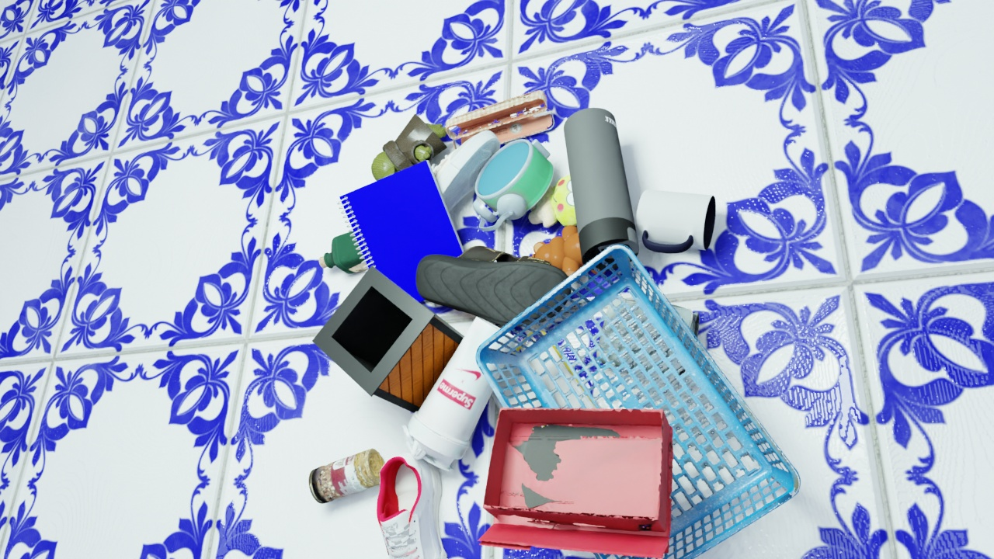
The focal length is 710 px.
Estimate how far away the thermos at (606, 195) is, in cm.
105.9
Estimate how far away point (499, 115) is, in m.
1.21
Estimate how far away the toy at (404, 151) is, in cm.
126.7
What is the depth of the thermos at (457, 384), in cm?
104.1
